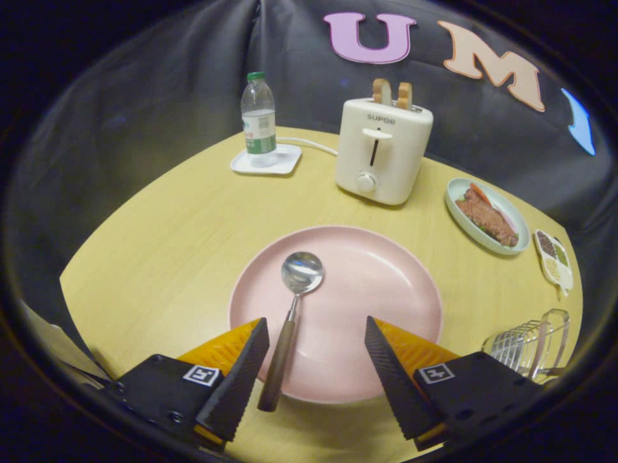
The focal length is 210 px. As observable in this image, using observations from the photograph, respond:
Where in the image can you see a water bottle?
(258, 119)

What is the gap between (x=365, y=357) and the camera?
0.157 m

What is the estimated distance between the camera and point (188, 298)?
0.691 feet

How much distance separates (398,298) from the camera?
199mm

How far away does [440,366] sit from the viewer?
0.191 ft

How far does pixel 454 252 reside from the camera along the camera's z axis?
249 millimetres

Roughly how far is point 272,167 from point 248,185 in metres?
0.076

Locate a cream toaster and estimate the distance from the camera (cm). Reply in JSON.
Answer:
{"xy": [383, 150], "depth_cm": 24.7}

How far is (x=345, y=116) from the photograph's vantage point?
24.7cm

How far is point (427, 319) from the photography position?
6.62 inches

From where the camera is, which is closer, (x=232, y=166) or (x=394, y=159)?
(x=394, y=159)

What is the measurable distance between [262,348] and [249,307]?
0.073 metres

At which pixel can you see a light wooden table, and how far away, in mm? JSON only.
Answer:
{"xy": [176, 218], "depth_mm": 309}

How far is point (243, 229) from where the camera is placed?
0.941ft

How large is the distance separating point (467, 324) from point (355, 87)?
2.375ft

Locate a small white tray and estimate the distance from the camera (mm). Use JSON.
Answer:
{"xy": [286, 161], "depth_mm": 426}

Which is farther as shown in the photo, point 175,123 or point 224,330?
point 175,123

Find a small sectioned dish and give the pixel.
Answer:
(553, 256)

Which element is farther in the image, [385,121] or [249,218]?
[249,218]

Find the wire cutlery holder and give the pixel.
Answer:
(528, 346)

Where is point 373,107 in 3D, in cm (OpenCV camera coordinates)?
(7.9, -18.4, 21.7)

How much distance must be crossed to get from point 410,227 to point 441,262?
0.249 ft

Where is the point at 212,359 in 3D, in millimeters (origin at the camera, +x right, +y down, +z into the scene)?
(-51, 74, 80)
